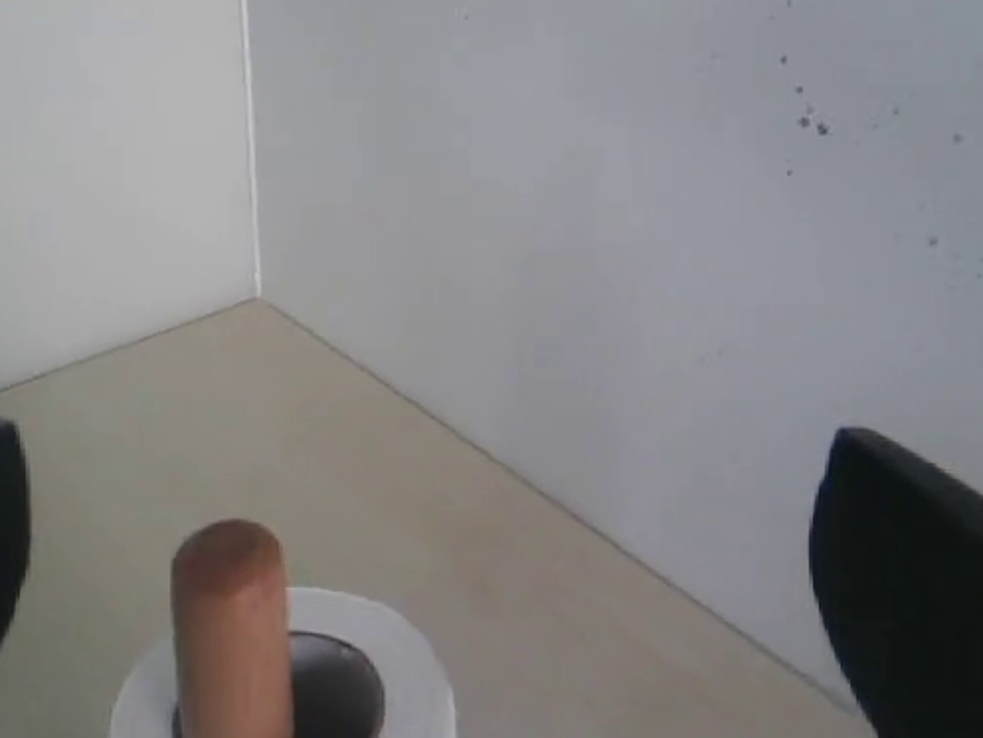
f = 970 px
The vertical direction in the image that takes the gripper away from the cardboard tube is up.
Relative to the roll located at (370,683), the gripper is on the right.
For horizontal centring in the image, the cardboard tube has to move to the right.
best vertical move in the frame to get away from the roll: up
